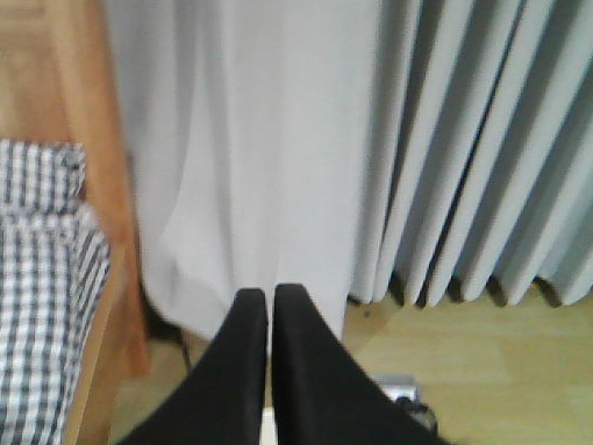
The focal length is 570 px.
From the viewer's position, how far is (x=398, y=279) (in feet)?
5.067

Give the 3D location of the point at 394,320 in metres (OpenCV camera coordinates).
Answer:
(0.244, 0.244, 1.481)

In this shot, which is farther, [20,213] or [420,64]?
[420,64]

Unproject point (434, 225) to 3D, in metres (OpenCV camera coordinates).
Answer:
(0.305, 0.007, 1.302)

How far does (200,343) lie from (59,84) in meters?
0.754

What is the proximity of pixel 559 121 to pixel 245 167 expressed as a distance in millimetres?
640

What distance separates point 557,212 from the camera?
1.320 m

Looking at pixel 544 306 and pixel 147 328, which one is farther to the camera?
pixel 544 306

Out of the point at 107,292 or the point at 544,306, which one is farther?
the point at 544,306

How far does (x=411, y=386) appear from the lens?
1.310 metres

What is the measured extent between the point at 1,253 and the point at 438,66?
0.768 meters

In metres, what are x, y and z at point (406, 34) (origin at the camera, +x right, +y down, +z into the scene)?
(0.186, -0.319, 0.970)

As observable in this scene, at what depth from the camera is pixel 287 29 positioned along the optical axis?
87.3cm

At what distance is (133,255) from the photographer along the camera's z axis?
104.2 centimetres

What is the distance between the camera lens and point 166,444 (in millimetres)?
67

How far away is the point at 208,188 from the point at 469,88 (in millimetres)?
519

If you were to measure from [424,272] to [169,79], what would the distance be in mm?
784

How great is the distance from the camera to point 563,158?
4.118 feet

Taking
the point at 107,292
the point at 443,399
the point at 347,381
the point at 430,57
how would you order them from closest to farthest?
the point at 347,381 < the point at 107,292 < the point at 430,57 < the point at 443,399

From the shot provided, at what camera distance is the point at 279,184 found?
40.30 inches

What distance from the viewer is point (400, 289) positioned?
1537 millimetres

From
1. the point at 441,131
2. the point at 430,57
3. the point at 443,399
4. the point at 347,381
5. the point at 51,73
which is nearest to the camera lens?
the point at 347,381

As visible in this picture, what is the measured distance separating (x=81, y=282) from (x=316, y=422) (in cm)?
80.2
